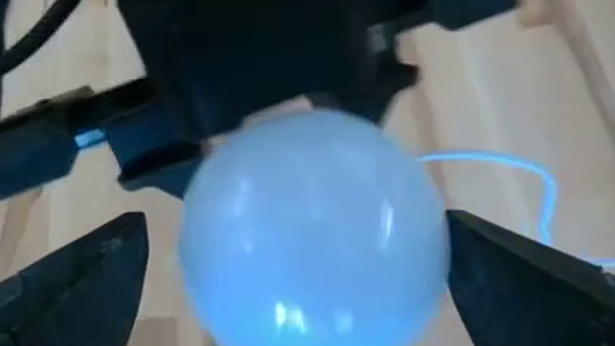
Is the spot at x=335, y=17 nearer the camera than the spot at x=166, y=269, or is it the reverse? the spot at x=335, y=17
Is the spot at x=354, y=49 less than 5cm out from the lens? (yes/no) no
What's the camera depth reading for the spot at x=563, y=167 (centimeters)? 33cm
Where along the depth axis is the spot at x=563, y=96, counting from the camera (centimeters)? 35cm
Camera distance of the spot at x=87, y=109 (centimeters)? 15cm
